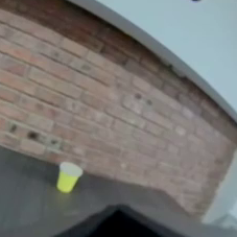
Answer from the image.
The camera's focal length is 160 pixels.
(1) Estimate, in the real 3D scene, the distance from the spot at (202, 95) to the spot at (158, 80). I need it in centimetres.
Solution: Around 34.7 centimetres.
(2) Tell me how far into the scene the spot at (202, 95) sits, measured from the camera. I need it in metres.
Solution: Around 0.904 metres.
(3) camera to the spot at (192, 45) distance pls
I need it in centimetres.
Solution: Around 66.4 centimetres.
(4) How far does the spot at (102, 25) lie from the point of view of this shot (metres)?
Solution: Around 0.635 metres.
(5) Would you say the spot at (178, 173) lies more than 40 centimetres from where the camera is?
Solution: Yes.
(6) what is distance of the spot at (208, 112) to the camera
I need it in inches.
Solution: Around 37.1 inches.
